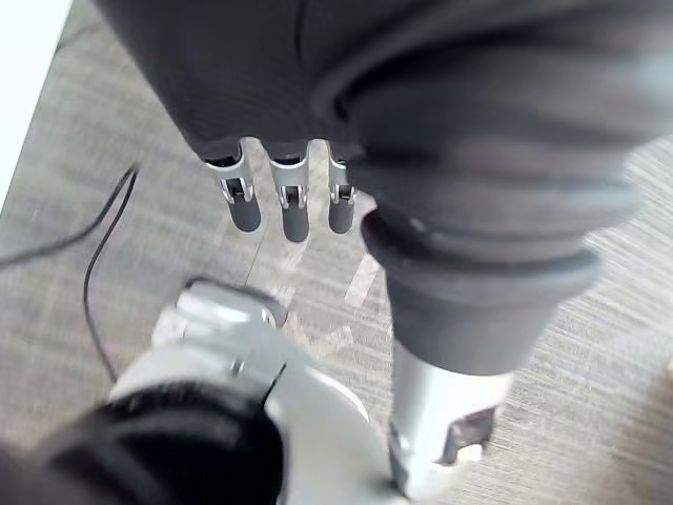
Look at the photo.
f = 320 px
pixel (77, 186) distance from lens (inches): 21.8
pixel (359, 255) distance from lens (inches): 25.1
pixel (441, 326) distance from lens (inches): 2.6
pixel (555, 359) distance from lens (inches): 29.5
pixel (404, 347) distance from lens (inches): 3.0
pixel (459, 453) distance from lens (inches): 3.5
